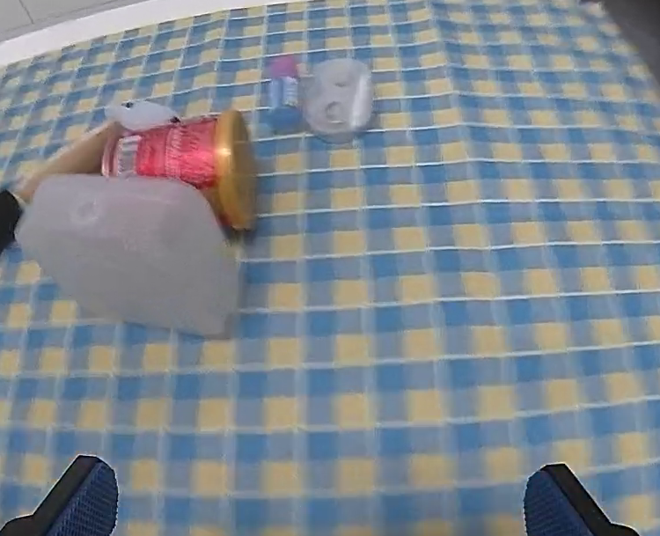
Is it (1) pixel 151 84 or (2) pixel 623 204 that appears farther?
(1) pixel 151 84

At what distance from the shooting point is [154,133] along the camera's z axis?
0.235m

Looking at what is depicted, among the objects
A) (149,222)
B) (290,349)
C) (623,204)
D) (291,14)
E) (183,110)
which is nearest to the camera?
(149,222)

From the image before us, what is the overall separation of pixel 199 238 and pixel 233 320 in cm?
6.0

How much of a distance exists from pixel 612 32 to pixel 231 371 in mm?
353

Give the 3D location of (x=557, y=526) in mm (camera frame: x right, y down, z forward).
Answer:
(45, 50, 92)

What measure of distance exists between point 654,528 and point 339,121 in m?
0.248

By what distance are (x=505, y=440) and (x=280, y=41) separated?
28.6 centimetres

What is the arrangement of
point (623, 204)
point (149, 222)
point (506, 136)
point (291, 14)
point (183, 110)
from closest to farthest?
point (149, 222) < point (623, 204) < point (506, 136) < point (183, 110) < point (291, 14)

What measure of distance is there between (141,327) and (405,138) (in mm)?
168

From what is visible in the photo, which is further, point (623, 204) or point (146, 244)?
point (623, 204)

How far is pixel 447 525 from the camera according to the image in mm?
186

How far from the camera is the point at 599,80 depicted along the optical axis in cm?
30.8

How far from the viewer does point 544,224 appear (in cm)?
25.2

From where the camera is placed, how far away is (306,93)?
0.300 m

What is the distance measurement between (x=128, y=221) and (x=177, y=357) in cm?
7.8

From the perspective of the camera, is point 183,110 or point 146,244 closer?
point 146,244

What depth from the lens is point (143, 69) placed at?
35.1cm

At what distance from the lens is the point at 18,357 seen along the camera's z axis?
241 millimetres

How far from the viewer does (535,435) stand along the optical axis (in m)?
0.201

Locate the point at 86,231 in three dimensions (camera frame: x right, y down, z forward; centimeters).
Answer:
(-8.6, -1.4, 18.1)

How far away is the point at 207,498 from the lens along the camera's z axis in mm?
200

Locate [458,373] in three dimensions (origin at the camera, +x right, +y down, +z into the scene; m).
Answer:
(0.054, 0.043, 0.218)
